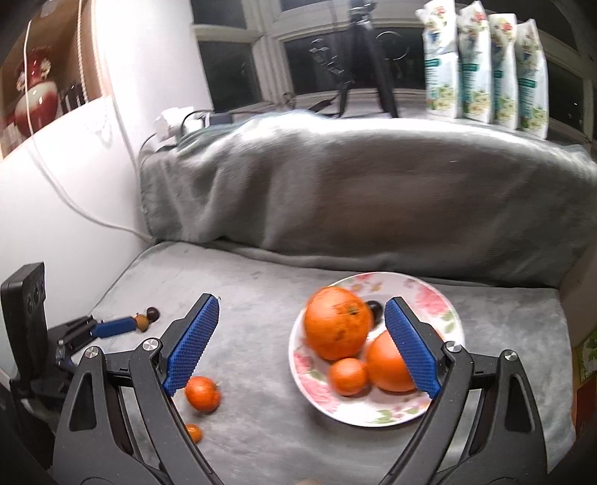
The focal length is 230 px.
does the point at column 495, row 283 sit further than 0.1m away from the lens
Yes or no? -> yes
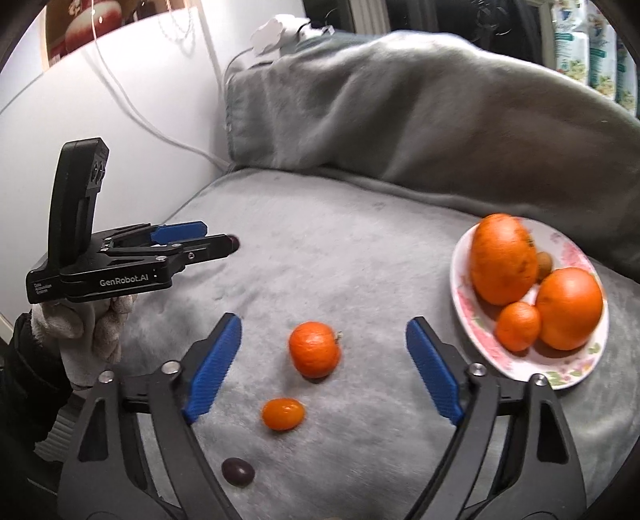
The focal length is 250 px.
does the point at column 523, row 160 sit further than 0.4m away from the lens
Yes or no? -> no
